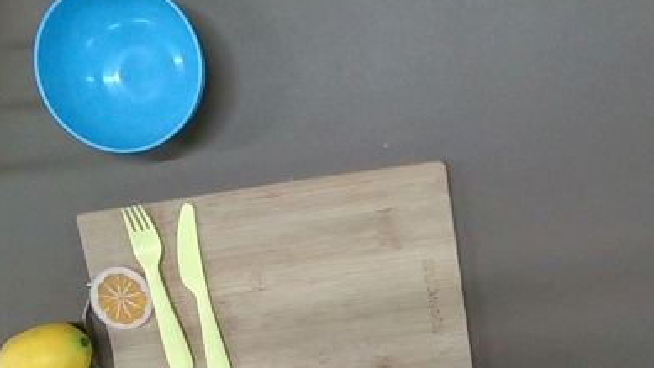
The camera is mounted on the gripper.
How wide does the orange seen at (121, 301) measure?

roughly 5.4 centimetres

